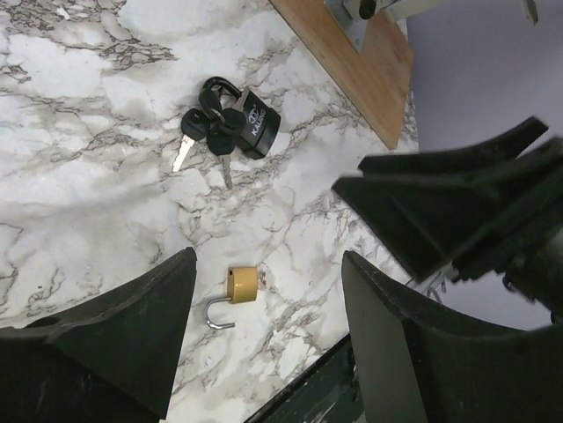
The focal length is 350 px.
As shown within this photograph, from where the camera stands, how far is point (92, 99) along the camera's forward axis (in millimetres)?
263

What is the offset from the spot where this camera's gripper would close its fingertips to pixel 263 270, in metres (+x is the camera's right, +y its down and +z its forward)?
(-0.017, 0.043, 0.245)

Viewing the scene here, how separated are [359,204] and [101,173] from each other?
0.650 feet

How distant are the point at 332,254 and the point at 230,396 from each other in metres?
0.23

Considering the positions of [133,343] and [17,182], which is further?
[17,182]

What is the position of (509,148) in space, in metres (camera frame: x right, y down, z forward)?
(0.148, -0.044, 0.224)

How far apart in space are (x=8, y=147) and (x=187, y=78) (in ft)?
0.52

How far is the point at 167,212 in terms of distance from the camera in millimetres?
308

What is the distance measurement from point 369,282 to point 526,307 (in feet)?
2.55

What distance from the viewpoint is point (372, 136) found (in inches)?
22.94

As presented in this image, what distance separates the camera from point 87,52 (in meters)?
0.26

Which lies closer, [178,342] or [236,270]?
[178,342]

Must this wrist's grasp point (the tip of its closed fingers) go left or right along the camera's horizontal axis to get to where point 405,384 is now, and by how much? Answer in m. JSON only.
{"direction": "right", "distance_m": 0.032}

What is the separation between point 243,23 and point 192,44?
0.263 feet

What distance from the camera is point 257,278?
0.37 meters

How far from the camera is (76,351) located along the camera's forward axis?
6.2 cm

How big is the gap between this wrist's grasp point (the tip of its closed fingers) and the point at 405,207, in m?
0.10

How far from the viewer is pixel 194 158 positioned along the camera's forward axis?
33.0 centimetres

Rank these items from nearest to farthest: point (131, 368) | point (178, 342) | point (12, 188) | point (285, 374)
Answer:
1. point (131, 368)
2. point (178, 342)
3. point (12, 188)
4. point (285, 374)

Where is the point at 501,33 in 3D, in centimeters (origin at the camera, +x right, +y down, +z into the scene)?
(39.7, -33.2, 62.1)

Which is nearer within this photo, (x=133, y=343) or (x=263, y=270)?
(x=133, y=343)

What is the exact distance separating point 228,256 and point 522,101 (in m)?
0.62

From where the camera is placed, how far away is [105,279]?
0.27 m

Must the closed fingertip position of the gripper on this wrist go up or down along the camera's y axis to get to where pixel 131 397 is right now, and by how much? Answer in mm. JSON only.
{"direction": "down", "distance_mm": 27}

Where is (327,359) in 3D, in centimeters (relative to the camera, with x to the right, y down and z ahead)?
(6.1, 20.2, 48.1)

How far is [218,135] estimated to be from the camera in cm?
33.2

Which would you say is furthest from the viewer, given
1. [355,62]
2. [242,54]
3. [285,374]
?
[355,62]
